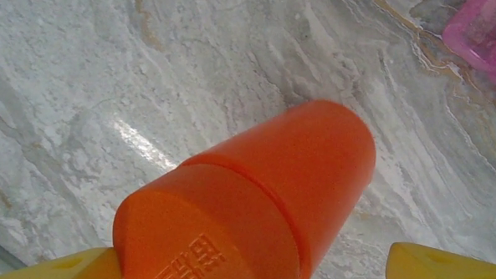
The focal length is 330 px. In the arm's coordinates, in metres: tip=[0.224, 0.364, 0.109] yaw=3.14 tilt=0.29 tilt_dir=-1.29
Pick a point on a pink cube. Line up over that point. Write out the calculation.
Pink cube: at (488, 24)
Going straight down, the gripper lands at: (254, 260)
Error right in the picture ≈ 0.110 m
Error up in the picture ≈ 0.076 m
Picture right, in the arm's axes = (cos(yaw), sin(yaw)) = (cos(3.14), sin(3.14)) = (-1.000, 0.002)
Picture up, in the arm's axes = (-sin(yaw), cos(yaw)) = (-0.002, -1.000)
Move = error right * picture right + error up * picture up = 0.110 * (-1.000, 0.002) + 0.076 * (-0.002, -1.000) = (-0.110, -0.076) m
New position = tip + move = (0.224, 0.364) + (-0.110, -0.076) = (0.114, 0.288) m
Length of the move = sqrt((-0.110)^2 + (-0.076)^2) = 0.134 m
Lined up already (within 0.02 m)? 0.134 >= 0.02, so no
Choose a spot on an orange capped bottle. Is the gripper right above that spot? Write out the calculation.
Orange capped bottle: at (258, 220)
Going straight down, the gripper lands at: (254, 260)
Error right in the picture ≈ 0.002 m
Error up in the picture ≈ 0.016 m
Picture right, in the arm's axes = (cos(yaw), sin(yaw)) = (cos(3.14), sin(3.14)) = (-1.000, 0.002)
Picture up, in the arm's axes = (-sin(yaw), cos(yaw)) = (-0.002, -1.000)
Move = error right * picture right + error up * picture up = 0.002 * (-1.000, 0.002) + 0.016 * (-0.002, -1.000) = (-0.002, -0.016) m
New position = tip + move = (0.224, 0.364) + (-0.002, -0.016) = (0.222, 0.348) m
Length of the move = sqrt((-0.002)^2 + (-0.016)^2) = 0.016 m
Lined up (within 0.02 m)? 0.016 < 0.02, so yes
